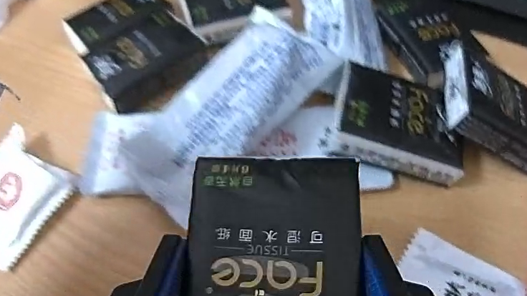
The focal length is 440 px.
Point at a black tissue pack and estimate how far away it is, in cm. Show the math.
Pixel: (270, 289)
Opposite edges: (188, 262), (359, 269)
Size in the image = √((359 − 188)² + (269 − 262)²) = 171 px
Real size ≈ 4.4 cm
Distance from the camera = focal length × real size ÷ size in the image = 440 × 4.4 ÷ 171 = 11.3 cm
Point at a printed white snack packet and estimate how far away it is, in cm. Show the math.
Pixel: (266, 73)
Opposite edges: (145, 193), (298, 34)
Size in the image = √((298 − 145)² + (193 − 34)²) = 221 px
Real size ≈ 10.4 cm
Distance from the camera = focal length × real size ÷ size in the image = 440 × 10.4 ÷ 221 = 20.7 cm
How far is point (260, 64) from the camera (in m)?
0.20
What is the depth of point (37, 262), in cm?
18.5
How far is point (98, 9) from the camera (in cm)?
27.4
